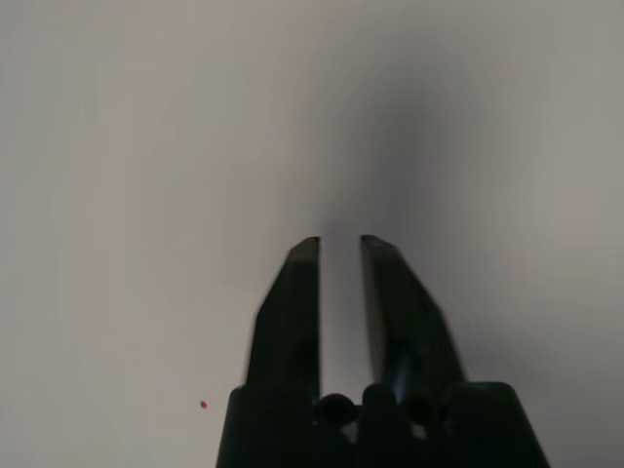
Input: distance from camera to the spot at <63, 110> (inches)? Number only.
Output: 7.7
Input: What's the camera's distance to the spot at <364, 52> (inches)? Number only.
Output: 5.3
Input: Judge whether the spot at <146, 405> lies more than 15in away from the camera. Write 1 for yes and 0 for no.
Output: 0
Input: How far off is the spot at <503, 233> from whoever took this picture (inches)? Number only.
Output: 5.1
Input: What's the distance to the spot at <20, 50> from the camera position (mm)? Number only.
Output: 198
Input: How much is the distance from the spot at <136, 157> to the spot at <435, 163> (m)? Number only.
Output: 0.137
